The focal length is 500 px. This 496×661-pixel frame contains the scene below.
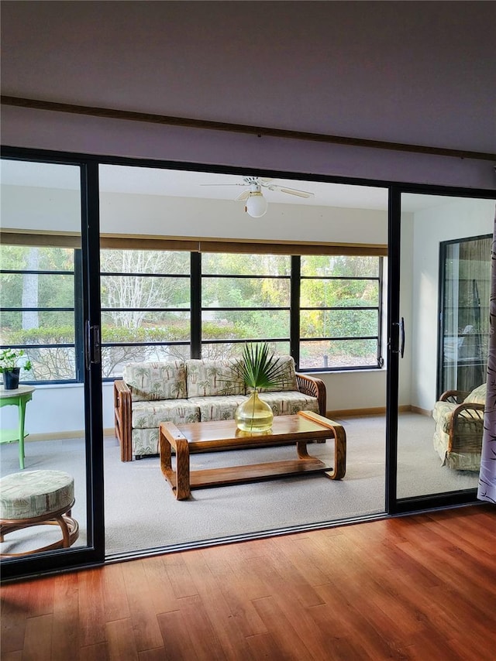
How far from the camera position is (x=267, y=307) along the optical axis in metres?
5.73

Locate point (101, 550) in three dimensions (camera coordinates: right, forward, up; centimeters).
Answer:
(-75, 253, -112)

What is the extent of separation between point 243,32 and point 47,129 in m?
1.11

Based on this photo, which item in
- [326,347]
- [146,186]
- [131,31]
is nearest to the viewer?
[131,31]

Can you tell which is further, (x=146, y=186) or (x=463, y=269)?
(x=146, y=186)

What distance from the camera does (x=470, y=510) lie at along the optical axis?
10.4 ft

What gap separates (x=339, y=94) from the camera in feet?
7.22

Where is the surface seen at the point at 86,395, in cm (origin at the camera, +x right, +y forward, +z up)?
(-82, 252, -33)

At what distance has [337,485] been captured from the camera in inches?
145

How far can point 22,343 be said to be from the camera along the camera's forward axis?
243 centimetres

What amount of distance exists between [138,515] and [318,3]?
2879mm

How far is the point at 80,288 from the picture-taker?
248 centimetres

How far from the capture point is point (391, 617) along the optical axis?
2.07 metres

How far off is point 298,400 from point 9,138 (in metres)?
3.45

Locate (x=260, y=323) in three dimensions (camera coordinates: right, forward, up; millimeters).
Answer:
(146, 5703, 75)

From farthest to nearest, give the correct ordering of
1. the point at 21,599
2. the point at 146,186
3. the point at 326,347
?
the point at 326,347 > the point at 146,186 > the point at 21,599

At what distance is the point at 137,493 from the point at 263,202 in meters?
2.43

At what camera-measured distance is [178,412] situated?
14.7 feet

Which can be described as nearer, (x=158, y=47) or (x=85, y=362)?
(x=158, y=47)

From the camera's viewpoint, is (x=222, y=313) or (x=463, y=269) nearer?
(x=463, y=269)

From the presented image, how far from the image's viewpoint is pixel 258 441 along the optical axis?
11.9 ft

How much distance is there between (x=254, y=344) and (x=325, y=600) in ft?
11.9

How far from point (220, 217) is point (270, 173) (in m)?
2.70
